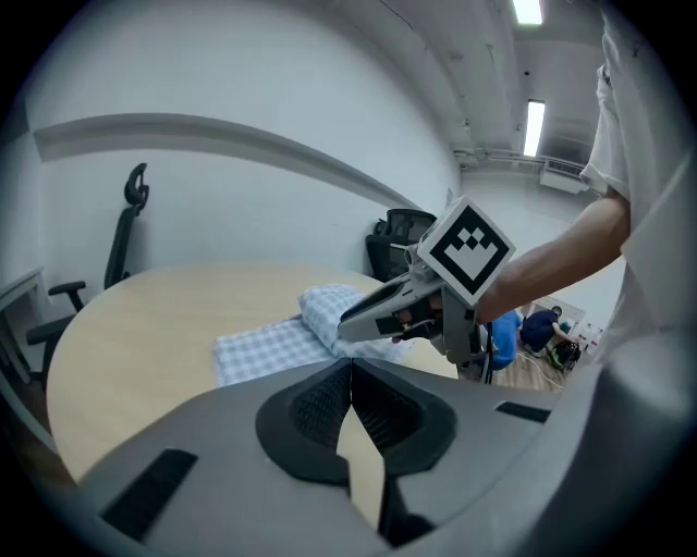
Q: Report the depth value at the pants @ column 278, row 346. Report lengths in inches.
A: Roughly 9.4 in from the viewpoint.
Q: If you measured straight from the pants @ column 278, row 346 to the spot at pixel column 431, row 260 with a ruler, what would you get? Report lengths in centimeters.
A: About 24.5 cm, straight-line.
